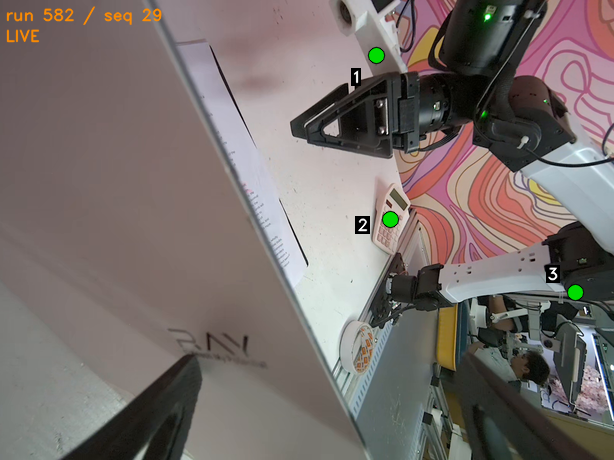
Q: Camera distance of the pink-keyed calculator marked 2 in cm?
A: 61.9 centimetres.
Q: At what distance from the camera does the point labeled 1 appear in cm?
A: 24.8 centimetres.
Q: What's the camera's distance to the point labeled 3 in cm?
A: 33.9 centimetres.
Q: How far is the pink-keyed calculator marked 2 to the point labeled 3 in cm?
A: 34.5 centimetres.
